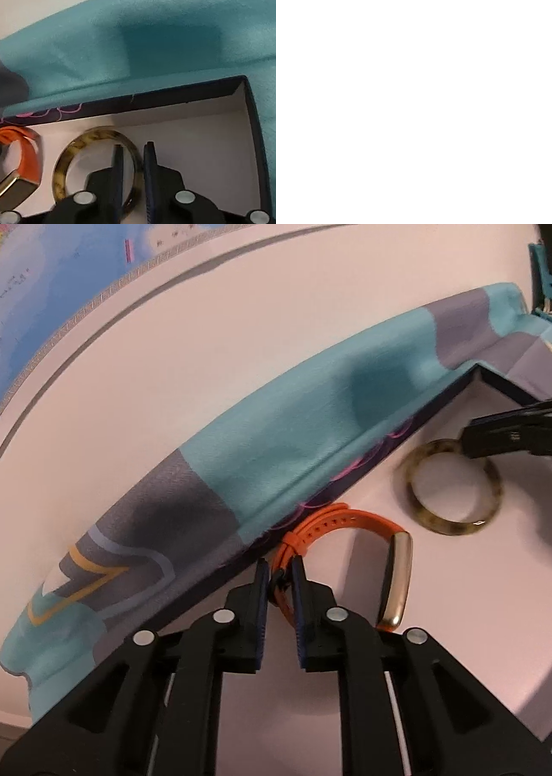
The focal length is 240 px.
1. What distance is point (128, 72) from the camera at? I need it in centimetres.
approx. 20.0 cm
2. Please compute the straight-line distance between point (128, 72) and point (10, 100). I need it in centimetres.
approx. 16.2 cm
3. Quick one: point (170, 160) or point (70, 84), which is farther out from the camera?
point (70, 84)
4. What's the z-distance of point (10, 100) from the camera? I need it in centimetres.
approx. 26.6 cm
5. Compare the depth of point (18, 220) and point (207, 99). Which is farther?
point (207, 99)
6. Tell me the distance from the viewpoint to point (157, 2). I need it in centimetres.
approx. 14.9 cm
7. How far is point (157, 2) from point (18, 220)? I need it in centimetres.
approx. 14.6 cm
